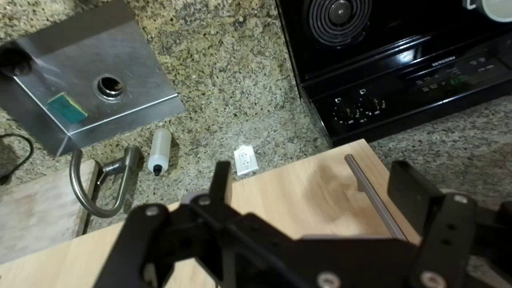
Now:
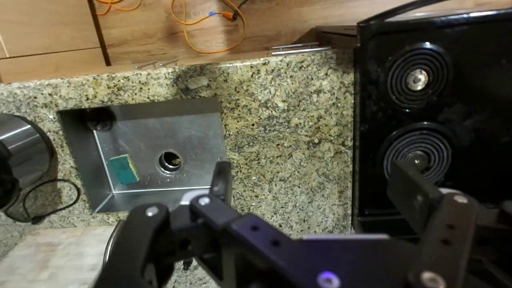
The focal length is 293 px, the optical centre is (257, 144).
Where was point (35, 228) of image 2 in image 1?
[7, 188]
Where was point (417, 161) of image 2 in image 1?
[340, 11]
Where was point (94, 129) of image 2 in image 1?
[14, 75]
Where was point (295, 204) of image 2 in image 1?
[242, 90]
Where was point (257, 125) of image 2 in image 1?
[176, 18]
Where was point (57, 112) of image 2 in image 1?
out of view
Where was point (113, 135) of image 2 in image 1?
[38, 76]
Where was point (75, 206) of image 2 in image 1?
[34, 156]
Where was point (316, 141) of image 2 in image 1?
[241, 19]
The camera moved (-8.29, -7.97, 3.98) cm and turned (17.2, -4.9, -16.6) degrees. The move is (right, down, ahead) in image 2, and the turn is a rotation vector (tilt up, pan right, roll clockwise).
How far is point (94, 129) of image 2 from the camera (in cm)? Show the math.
Same point in image 1: (14, 75)
Lens distortion: small
With the camera's turn undone = (14, 75) rotated by (-17.2, 4.9, 16.6) degrees = (79, 109)
Shift in y = 109 − 129 = -20 px
Pixels from centre = 109 − 144 = -35 px
Depth = (focal length × move down − pixels from centre × move ahead) / shift = (293 × (-7.97) − (-35) × 3.98) / (-20) = (-2335.21 − (-139.3)) / (-20) = -2195.91 / (-20) = 109.8 cm
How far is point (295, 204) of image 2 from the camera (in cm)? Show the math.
Same point in image 1: (242, 90)
Lens distortion: small
With the camera's turn undone = (242, 90) rotated by (-17.2, 4.9, 16.6) degrees = (270, 179)
Shift in x = 270 − 295 = -25 px
Pixels from centre = 270 − 257 = 13 px
Depth = (focal length × move right − pixels from centre × move ahead) / shift = (293 × (-8.29) − 13 × 3.98) / (-25) = (-2428.97 − 51.74) / (-25) = -2480.71 / (-25) = 99.2 cm
